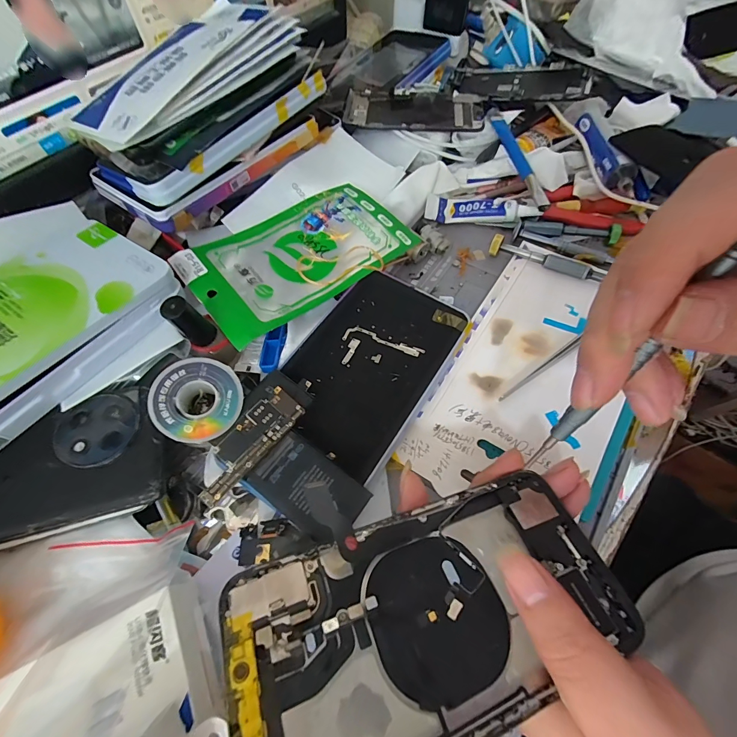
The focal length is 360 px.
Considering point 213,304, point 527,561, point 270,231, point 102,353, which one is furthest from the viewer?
point 270,231

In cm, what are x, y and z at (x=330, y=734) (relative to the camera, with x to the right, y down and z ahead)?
(-1.3, 12.1, 11.8)

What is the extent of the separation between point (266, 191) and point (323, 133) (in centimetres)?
9.3

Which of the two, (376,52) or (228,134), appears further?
(376,52)

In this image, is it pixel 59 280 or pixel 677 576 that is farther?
pixel 677 576

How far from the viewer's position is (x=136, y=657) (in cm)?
15.7

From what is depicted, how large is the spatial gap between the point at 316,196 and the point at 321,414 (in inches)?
7.97

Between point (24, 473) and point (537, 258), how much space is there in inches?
15.28

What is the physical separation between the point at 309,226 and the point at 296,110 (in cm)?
9.6

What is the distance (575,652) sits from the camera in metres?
0.120

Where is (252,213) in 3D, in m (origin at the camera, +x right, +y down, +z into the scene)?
(-0.101, -0.135, 0.310)

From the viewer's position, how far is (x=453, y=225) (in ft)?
1.133

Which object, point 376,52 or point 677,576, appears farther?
point 376,52

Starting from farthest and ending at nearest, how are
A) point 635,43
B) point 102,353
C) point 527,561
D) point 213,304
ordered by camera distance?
1. point 635,43
2. point 213,304
3. point 102,353
4. point 527,561

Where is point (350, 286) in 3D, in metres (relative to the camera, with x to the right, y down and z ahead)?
(-0.014, -0.065, 0.280)

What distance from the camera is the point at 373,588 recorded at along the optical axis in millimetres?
147

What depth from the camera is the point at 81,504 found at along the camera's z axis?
0.639 feet

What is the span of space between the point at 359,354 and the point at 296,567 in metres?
0.155

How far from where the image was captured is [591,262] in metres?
0.312

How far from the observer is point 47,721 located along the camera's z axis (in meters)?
0.145

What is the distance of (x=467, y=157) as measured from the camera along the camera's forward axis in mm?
368

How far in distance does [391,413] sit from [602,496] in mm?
142

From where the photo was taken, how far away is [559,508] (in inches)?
6.81
